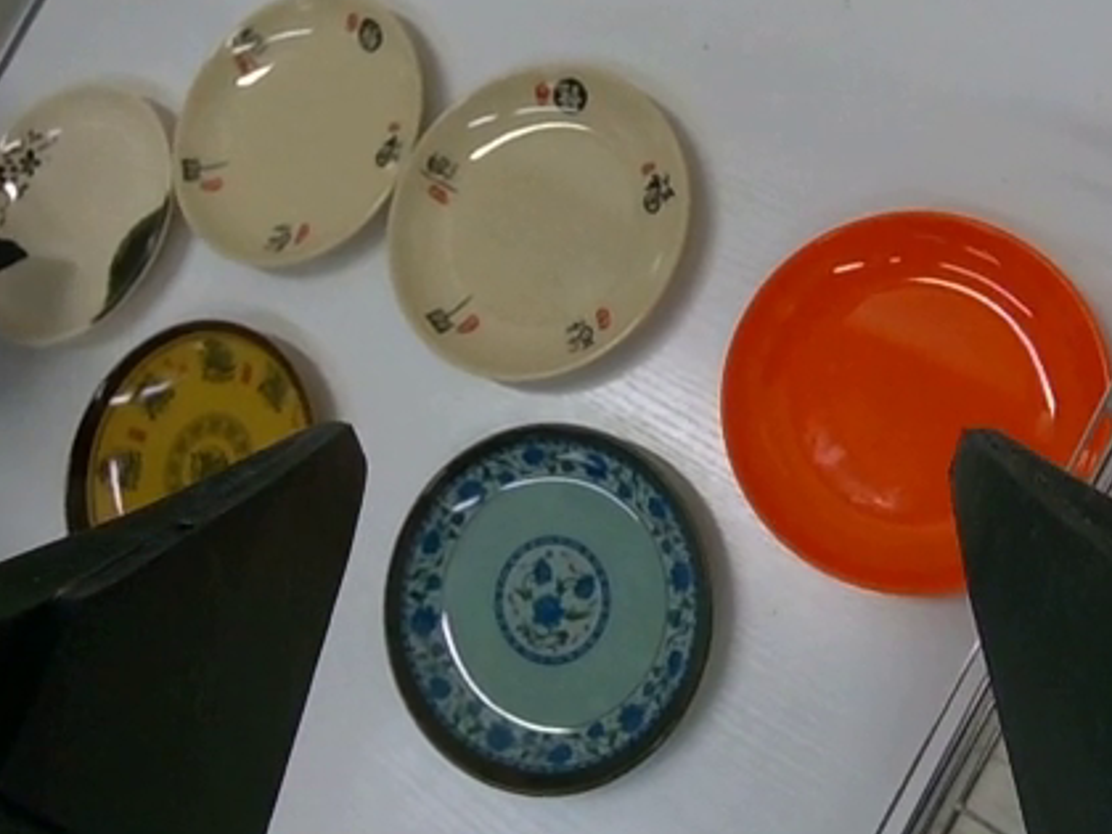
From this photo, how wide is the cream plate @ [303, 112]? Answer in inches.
I'd estimate 6.0 inches.
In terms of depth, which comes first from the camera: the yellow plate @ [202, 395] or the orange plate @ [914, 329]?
Pretty sure it's the orange plate.
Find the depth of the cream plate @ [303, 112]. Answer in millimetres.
The depth is 551 millimetres.
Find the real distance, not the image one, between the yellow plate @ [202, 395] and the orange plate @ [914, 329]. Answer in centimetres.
roughly 35.6 centimetres
